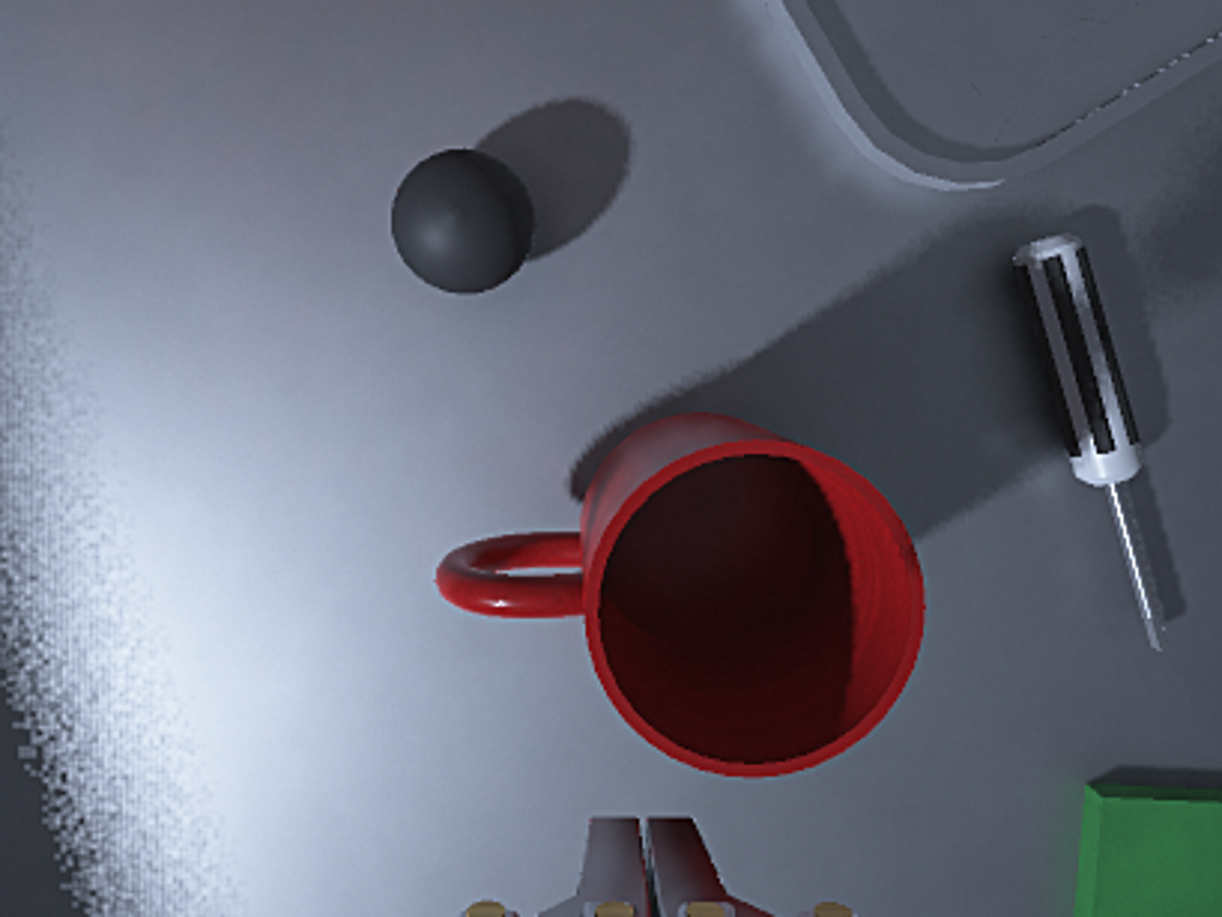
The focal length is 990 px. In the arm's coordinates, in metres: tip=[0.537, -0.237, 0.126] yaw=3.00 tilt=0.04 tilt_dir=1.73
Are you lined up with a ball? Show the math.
Ball: at (464, 222)
Spot straight below the gripper: (603, 611)
Gap right in the picture ≈ -0.038 m
Gap up in the picture ≈ 0.113 m
Picture right, in the arm's axes = (cos(yaw), sin(yaw)) = (cos(3.00), sin(3.00)) = (-0.990, 0.141)
Picture up, in the arm's axes = (-sin(yaw), cos(yaw)) = (-0.141, -0.990)
Move = gap right · picture right + gap up · picture up = -0.038 · (-0.990, 0.141) + 0.113 · (-0.141, -0.990) = (0.022, -0.117) m
New position = tip + move = (0.537, -0.237) + (0.022, -0.117) = (0.559, -0.354) m
Distance to move = √(0.022² + (-0.117)²) = 0.119 m
Lined up (within 0.02 m)? 0.119 ≥ 0.02, so no
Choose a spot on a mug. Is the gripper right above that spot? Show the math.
Mug: at (724, 592)
Spot straight below the gripper: (603, 611)
Gap right in the picture ≈ 0.036 m
Gap up in the picture ≈ 0.007 m
Picture right, in the arm's axes = (cos(yaw), sin(yaw)) = (cos(3.00), sin(3.00)) = (-0.990, 0.141)
Picture up, in the arm's axes = (-sin(yaw), cos(yaw)) = (-0.141, -0.990)
Move = gap right · picture right + gap up · picture up = 0.036 · (-0.990, 0.141) + 0.007 · (-0.141, -0.990) = (-0.037, -0.002) m
New position = tip + move = (0.537, -0.237) + (-0.037, -0.002) = (0.500, -0.239) m
Distance to move = √((-0.037)² + (-0.002)²) = 0.037 m
Lined up (within 0.02 m)? 0.037 ≥ 0.02, so no
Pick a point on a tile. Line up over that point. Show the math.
Tile: at (1175, 882)
Spot straight below the gripper: (603, 611)
Gap right in the picture ≈ 0.174 m
Gap up in the picture ≈ -0.081 m
Picture right, in the arm's axes = (cos(yaw), sin(yaw)) = (cos(3.00), sin(3.00)) = (-0.990, 0.141)
Picture up, in the arm's axes = (-sin(yaw), cos(yaw)) = (-0.141, -0.990)
Move = gap right · picture right + gap up · picture up = 0.174 · (-0.990, 0.141) + (-0.081) · (-0.141, -0.990) = (-0.161, 0.105) m
New position = tip + move = (0.537, -0.237) + (-0.161, 0.105) = (0.376, -0.132) m
Distance to move = √((-0.161)² + 0.105²) = 0.192 m
Lined up before moving (within 0.02 m)? 0.192 ≥ 0.02, so no
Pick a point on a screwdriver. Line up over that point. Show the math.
Screwdriver: at (1086, 389)
Spot straight below the gripper: (603, 611)
Gap right in the picture ≈ 0.136 m
Gap up in the picture ≈ 0.070 m
Picture right, in the arm's axes = (cos(yaw), sin(yaw)) = (cos(3.00), sin(3.00)) = (-0.990, 0.141)
Picture up, in the arm's axes = (-sin(yaw), cos(yaw)) = (-0.141, -0.990)
Move = gap right · picture right + gap up · picture up = 0.136 · (-0.990, 0.141) + 0.070 · (-0.141, -0.990) = (-0.145, -0.050) m
New position = tip + move = (0.537, -0.237) + (-0.145, -0.050) = (0.392, -0.287) m
Distance to move = √((-0.145)² + (-0.050)²) = 0.153 m
Lined up before moving (within 0.02 m)? 0.153 ≥ 0.02, so no
